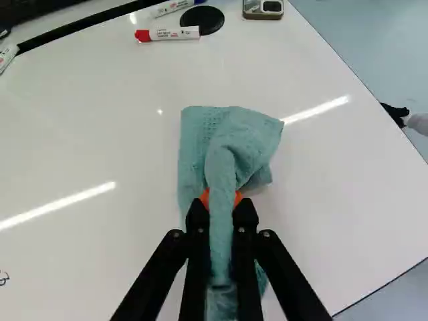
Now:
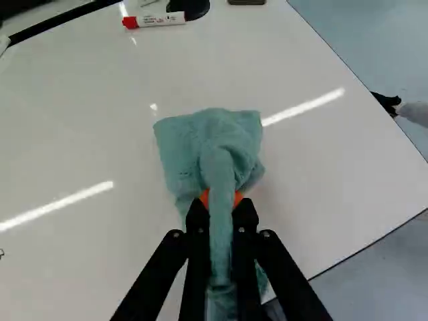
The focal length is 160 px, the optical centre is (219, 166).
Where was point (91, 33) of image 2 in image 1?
[102, 45]
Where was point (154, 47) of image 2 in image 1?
[167, 61]
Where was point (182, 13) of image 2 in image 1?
[197, 27]
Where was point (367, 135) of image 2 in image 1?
[390, 161]
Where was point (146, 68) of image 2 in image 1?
[159, 84]
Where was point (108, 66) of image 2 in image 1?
[120, 80]
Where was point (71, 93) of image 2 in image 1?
[80, 108]
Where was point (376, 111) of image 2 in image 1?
[399, 135]
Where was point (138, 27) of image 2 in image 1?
[151, 40]
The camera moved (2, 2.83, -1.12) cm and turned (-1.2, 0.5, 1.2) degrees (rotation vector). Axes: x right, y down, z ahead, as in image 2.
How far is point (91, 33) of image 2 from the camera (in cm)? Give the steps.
Same point in image 1: (102, 45)
Lens distortion: too large to triangulate
Depth: about 30.6 cm
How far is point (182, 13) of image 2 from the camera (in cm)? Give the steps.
Same point in image 1: (197, 27)
Lens distortion: small
Corrected for the turn = (197, 27) rotated by (1.2, -0.5, -1.2) degrees = (192, 21)
Shift in x = 192 - 182 = 10 px
Pixels from centre = 192 - 219 = -27 px
Depth = (focal length * move right - pixels from centre * move ahead) / shift = (160 * 2 - (-27) * (-1.12)) / 10 = (320 - 30.24) / 10 = 289.76 / 10 = 29.0 cm
